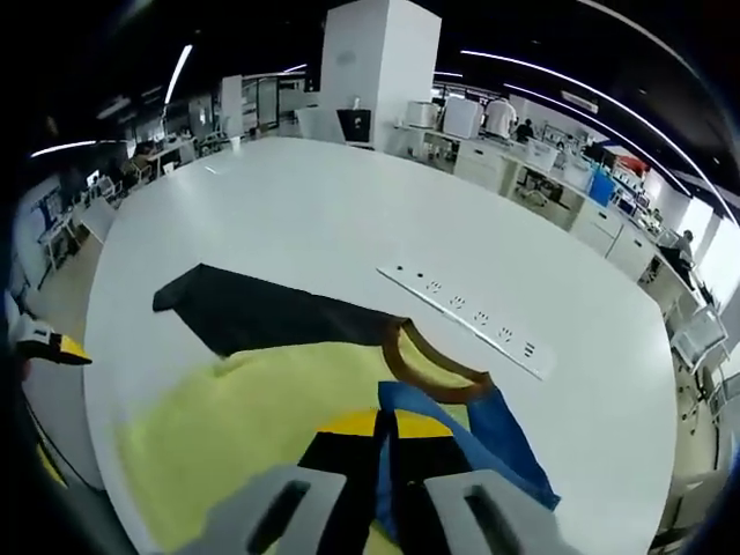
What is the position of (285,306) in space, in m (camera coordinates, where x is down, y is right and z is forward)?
(0.014, -0.128, 0.303)

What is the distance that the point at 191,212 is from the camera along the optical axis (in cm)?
49.2

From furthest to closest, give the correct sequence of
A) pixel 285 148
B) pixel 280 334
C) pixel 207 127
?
pixel 207 127 > pixel 285 148 > pixel 280 334

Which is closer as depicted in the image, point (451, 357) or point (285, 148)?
point (451, 357)

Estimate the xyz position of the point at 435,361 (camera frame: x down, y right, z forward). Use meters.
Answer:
(0.075, 0.061, 0.267)

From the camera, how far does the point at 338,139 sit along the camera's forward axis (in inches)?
59.67

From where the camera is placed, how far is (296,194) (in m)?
0.556

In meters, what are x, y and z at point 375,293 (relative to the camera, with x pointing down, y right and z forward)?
(-0.004, -0.009, 0.339)

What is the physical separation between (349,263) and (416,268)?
0.350 feet

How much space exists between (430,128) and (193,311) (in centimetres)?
237.3

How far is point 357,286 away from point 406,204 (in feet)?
1.015

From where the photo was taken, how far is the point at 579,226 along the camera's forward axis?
140.3cm

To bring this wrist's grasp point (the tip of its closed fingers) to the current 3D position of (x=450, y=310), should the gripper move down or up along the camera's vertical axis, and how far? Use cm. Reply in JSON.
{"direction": "up", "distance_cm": 3.5}

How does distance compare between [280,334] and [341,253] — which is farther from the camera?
[341,253]

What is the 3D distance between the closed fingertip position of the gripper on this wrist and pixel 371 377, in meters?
0.125

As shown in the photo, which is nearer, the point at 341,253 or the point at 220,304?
the point at 220,304

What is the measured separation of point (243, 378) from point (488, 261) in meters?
0.430

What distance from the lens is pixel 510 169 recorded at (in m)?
1.940

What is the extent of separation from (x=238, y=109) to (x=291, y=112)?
1.291 metres

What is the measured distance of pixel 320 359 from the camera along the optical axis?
256 millimetres

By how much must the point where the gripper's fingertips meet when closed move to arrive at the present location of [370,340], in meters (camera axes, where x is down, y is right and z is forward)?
(-0.004, -0.024, 0.152)

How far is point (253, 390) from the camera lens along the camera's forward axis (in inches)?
8.60

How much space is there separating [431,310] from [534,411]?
0.632ft

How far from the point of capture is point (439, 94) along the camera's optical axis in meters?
4.058

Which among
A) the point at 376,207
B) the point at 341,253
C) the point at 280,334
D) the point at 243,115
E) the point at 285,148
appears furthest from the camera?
the point at 243,115

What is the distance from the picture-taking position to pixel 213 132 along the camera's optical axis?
11.457 feet

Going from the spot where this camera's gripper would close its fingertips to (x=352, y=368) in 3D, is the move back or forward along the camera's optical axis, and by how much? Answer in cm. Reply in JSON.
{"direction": "forward", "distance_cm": 12.4}
